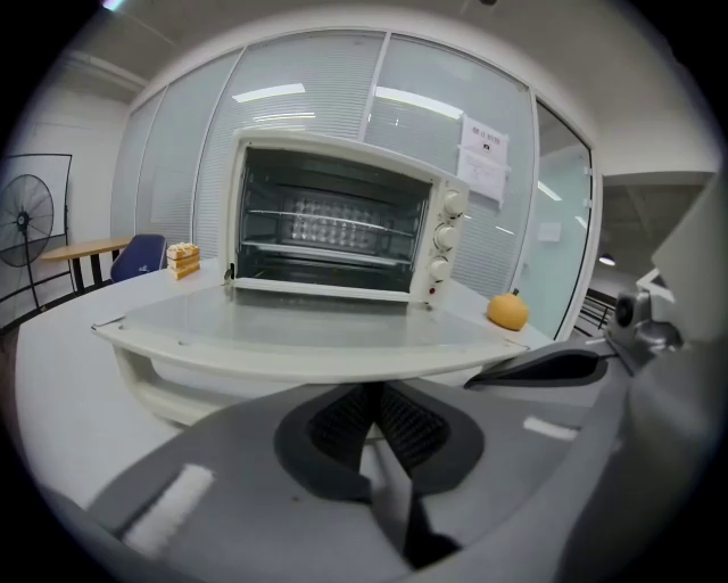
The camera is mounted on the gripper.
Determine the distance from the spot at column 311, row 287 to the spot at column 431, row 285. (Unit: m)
0.222 meters.
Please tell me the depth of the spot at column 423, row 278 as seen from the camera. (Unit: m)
0.314 meters.
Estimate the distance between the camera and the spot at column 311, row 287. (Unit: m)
0.263 meters.
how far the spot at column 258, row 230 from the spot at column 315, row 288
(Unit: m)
0.179 meters.
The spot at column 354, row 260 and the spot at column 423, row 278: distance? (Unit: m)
0.134 meters.
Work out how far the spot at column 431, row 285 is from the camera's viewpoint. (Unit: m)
0.321 meters.
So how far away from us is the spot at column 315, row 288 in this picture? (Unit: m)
0.265 meters.
